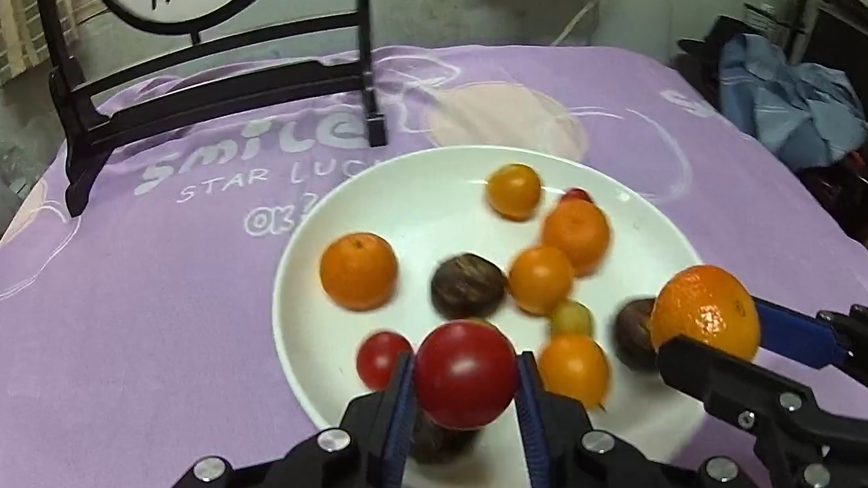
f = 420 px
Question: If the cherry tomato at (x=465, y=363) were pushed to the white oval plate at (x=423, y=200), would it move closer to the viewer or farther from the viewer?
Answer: farther

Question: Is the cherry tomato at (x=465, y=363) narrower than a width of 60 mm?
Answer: yes

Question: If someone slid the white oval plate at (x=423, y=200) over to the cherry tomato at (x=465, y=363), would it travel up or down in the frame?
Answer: down

